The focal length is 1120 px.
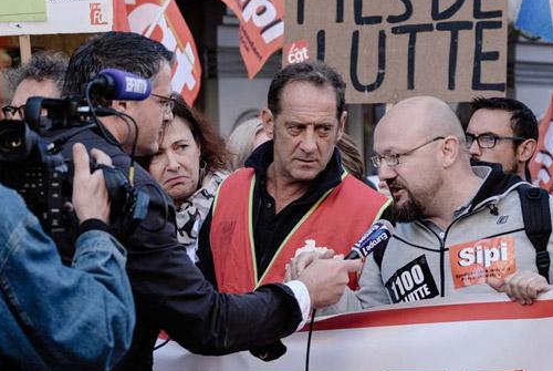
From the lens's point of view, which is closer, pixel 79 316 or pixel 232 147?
pixel 79 316

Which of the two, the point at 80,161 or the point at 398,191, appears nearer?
the point at 80,161

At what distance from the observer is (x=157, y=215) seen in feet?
9.31

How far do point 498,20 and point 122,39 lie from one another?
101 inches

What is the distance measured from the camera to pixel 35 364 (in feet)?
7.71

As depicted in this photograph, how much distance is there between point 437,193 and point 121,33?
50.2 inches

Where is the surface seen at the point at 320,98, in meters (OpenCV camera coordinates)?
(0.17, -0.34, 4.36)

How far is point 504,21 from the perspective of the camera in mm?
5347

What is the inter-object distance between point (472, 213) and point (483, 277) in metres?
0.26

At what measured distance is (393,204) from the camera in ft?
13.1

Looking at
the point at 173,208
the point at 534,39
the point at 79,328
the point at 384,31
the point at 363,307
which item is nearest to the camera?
the point at 79,328

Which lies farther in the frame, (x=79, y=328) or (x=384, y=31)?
(x=384, y=31)

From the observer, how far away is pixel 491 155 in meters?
5.49

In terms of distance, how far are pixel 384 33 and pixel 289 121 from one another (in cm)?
136

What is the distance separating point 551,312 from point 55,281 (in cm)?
168

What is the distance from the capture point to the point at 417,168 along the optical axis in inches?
155

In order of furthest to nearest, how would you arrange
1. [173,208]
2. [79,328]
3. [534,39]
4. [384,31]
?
[534,39]
[384,31]
[173,208]
[79,328]

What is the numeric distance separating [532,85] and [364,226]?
11642mm

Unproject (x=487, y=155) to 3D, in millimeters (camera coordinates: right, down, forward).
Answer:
(1030, -146, 5500)

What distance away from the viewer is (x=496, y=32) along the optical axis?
5336 millimetres

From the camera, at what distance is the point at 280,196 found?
4.36 m

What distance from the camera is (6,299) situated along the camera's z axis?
7.48 feet

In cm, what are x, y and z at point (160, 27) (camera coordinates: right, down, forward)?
(-67, -91, 647)
